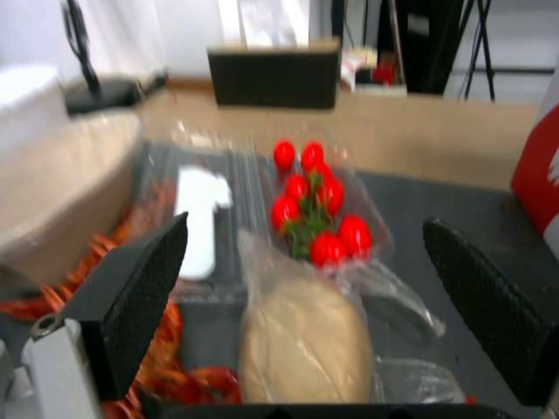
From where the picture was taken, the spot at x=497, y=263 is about 8.6 centimetres away.
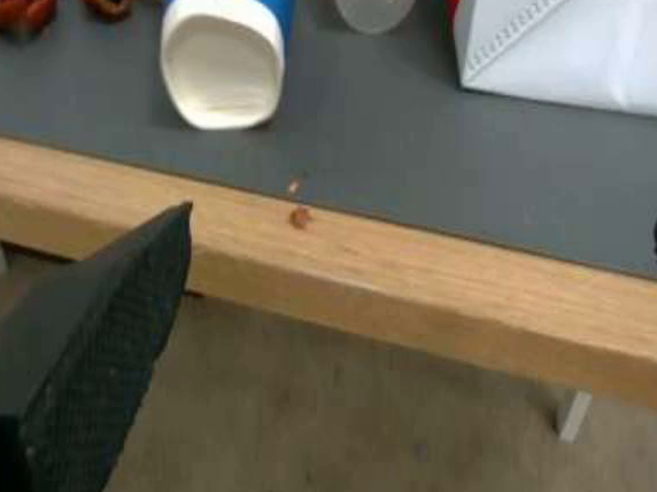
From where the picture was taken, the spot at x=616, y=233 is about 25.0 centimetres away.
